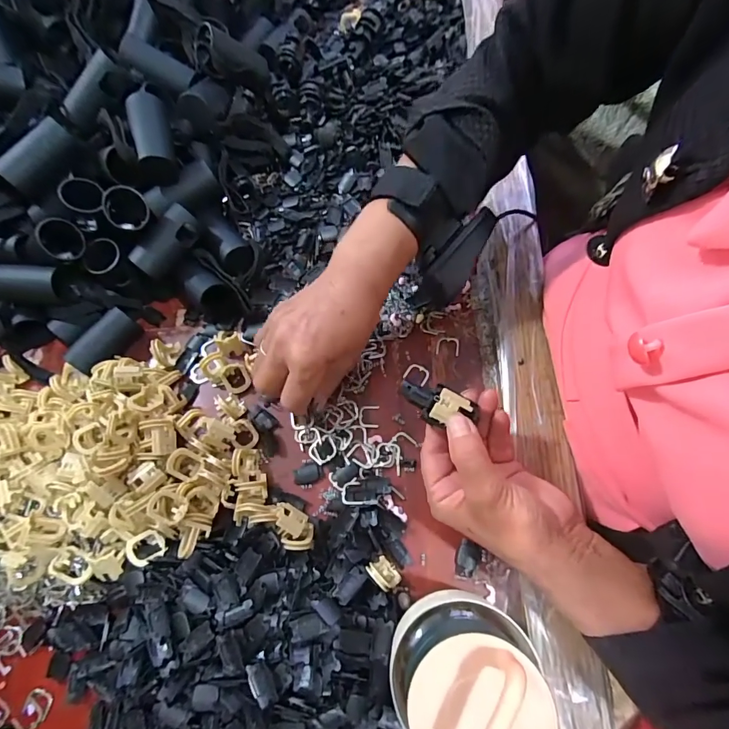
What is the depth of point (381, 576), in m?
0.268
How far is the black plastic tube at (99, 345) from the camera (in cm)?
34.0
